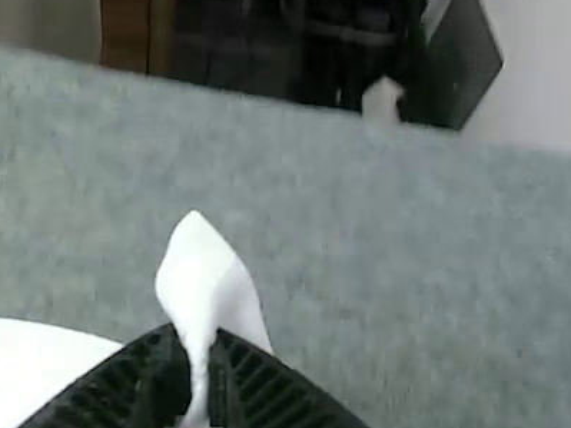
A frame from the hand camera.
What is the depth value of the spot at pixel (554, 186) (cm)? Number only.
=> 42.1
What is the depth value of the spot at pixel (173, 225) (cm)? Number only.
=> 37.0
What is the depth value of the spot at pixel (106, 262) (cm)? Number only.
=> 35.1
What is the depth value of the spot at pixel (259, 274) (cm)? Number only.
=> 35.9
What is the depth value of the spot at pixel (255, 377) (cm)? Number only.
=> 11.1
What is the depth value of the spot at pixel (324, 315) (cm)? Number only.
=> 35.0
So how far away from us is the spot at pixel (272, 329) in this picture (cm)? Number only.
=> 34.1
